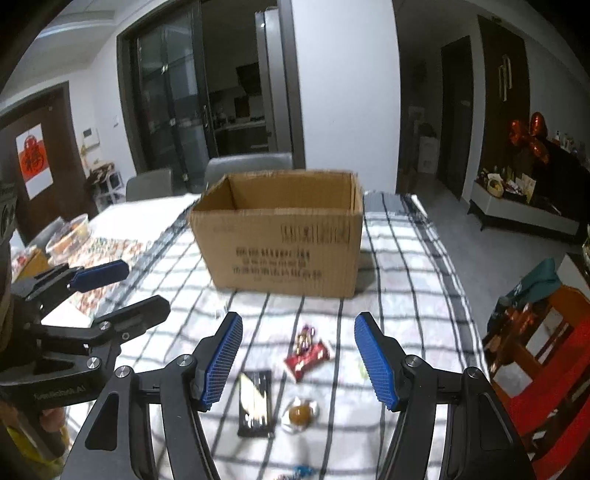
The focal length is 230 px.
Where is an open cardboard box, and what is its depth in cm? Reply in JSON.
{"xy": [280, 232], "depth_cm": 27.5}
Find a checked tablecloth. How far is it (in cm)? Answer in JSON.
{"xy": [405, 280], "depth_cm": 35.7}
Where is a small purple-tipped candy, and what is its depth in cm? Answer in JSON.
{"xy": [305, 338], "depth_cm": 27.3}
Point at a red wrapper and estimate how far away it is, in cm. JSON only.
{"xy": [307, 359], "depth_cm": 25.0}
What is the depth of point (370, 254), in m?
0.421
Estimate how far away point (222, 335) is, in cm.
9.5
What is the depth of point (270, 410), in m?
0.213
